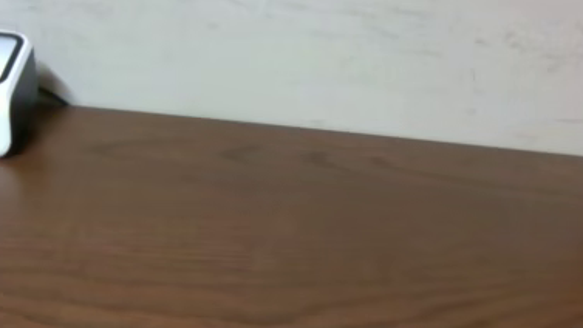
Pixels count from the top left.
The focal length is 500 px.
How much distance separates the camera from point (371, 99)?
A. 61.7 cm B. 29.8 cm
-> A
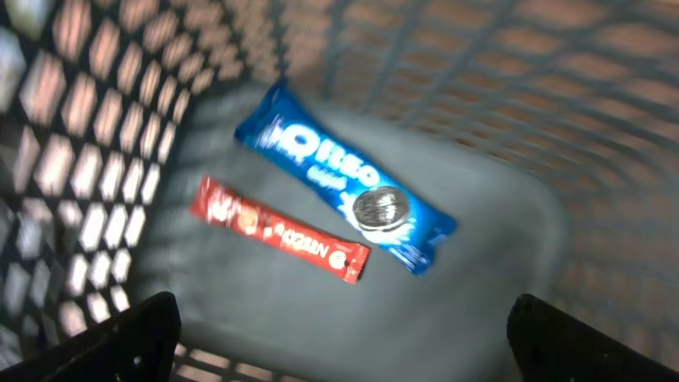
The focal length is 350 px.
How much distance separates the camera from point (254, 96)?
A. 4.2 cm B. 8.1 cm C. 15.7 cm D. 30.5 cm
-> D
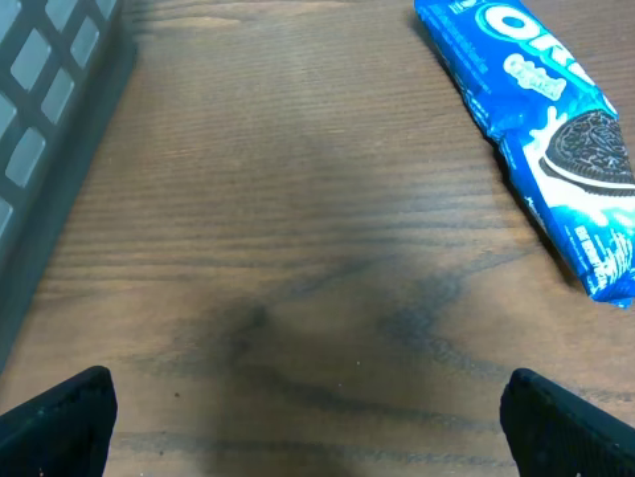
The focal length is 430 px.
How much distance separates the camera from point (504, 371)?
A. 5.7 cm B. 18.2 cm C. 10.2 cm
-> B
